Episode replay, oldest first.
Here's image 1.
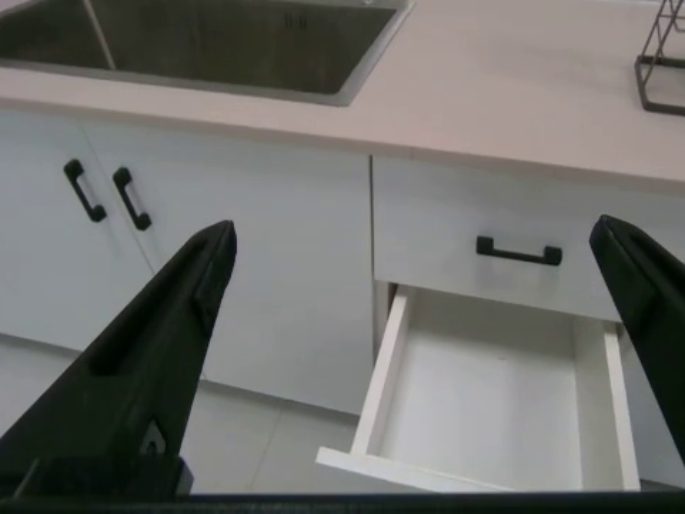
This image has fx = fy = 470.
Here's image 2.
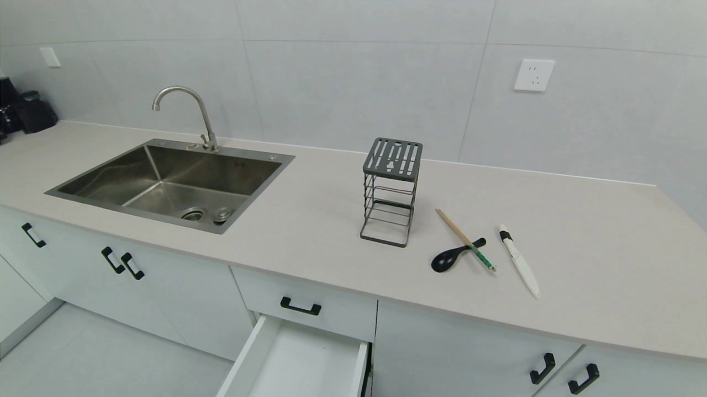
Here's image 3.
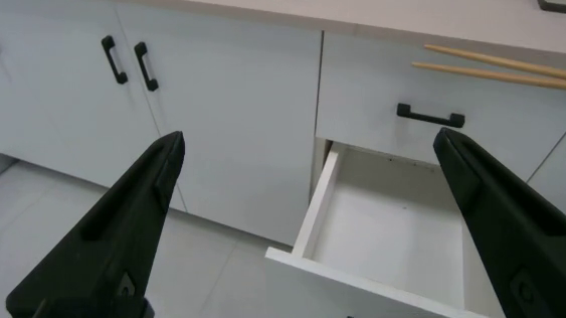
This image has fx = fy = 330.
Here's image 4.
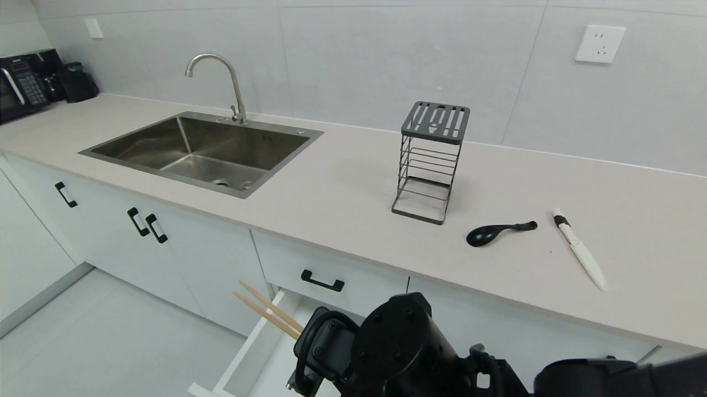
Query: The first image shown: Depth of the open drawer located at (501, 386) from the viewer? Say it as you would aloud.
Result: Seventy-two centimetres
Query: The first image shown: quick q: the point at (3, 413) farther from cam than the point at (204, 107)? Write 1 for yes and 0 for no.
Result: 1
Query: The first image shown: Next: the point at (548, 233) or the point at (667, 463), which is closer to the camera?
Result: The point at (548, 233)
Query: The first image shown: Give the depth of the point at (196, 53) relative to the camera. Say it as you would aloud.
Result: Ninety-nine centimetres
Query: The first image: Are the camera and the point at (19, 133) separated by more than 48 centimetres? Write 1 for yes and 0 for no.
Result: 1
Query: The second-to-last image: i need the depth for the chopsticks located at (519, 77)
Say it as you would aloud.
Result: Forty-three centimetres
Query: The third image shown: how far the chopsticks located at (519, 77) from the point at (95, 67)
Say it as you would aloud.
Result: Seventy-eight centimetres
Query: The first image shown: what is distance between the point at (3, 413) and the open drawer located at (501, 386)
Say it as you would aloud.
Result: One hundred ten centimetres
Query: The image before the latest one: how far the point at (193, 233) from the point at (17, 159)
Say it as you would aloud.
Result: Seventy-nine centimetres
